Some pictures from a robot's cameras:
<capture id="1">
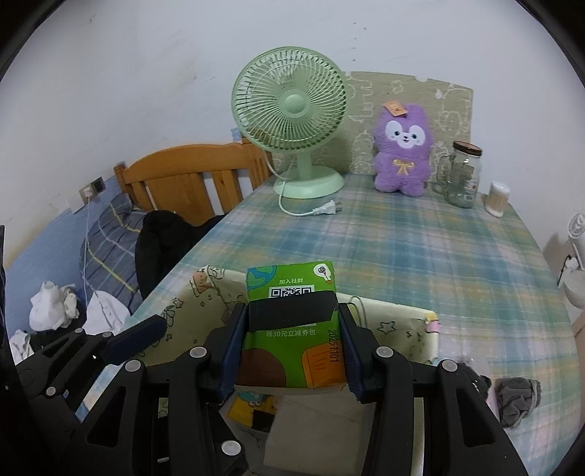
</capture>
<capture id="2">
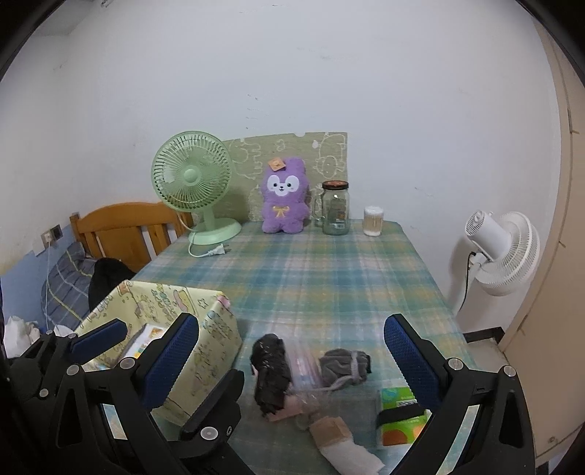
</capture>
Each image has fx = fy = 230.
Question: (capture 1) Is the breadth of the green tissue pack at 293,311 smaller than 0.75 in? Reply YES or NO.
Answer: NO

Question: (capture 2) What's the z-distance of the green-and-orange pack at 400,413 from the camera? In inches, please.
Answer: About 7 in from the camera.

